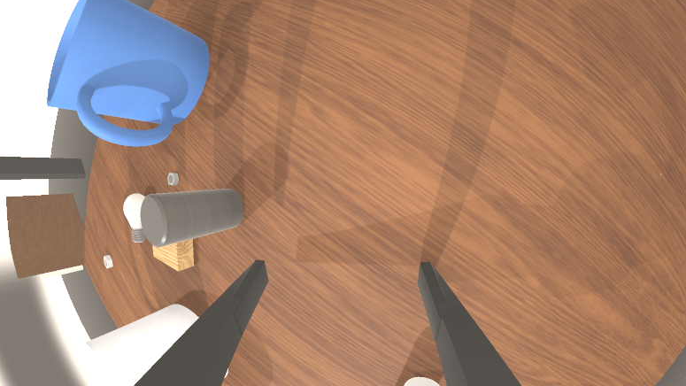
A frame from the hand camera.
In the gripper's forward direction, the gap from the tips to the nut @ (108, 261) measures 66 millimeters.
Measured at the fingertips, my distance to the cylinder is 85 millimeters.
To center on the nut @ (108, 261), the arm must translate left.
